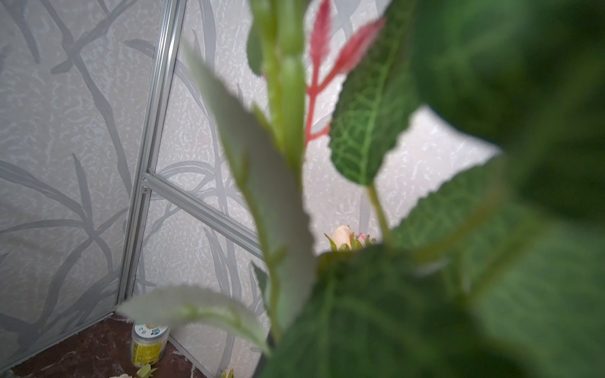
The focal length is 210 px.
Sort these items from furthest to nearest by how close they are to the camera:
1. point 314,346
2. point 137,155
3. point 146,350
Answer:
1. point 137,155
2. point 146,350
3. point 314,346

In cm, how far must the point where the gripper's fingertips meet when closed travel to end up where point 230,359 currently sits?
61.1

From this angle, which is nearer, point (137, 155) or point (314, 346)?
point (314, 346)

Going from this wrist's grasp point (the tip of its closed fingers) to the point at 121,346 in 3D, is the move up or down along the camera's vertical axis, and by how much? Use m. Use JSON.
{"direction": "down", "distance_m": 0.328}

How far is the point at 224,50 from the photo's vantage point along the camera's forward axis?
0.493 m

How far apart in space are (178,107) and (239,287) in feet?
1.523

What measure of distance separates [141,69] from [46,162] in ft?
0.894

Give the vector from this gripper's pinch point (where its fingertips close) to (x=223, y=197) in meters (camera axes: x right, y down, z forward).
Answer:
(-0.179, -0.034, 0.434)

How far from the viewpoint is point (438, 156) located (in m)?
0.350

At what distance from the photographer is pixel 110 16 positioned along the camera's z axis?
1.446ft

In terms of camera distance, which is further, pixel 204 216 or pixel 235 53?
pixel 204 216

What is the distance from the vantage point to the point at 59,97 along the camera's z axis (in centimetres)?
41.9

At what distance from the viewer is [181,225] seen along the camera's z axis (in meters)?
0.591

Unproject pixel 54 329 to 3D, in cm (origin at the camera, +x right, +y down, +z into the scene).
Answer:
(-63.7, 34.1, 55.9)

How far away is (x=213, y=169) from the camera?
0.534 metres

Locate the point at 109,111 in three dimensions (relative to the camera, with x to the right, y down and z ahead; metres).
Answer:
(-0.435, -0.174, 0.497)

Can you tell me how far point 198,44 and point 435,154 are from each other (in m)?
0.572

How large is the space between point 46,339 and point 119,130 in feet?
1.780

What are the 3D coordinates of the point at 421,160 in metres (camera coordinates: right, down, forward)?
(0.214, -0.047, 0.360)

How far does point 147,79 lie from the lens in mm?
540

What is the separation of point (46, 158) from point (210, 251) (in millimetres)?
379

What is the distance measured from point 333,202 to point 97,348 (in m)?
0.679

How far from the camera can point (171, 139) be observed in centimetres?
57.8

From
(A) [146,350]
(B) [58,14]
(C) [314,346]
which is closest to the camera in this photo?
(C) [314,346]

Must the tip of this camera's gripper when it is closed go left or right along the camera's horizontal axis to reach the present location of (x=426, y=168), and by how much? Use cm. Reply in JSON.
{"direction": "right", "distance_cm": 22.1}

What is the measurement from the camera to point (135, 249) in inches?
25.67

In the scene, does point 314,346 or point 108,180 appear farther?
point 108,180
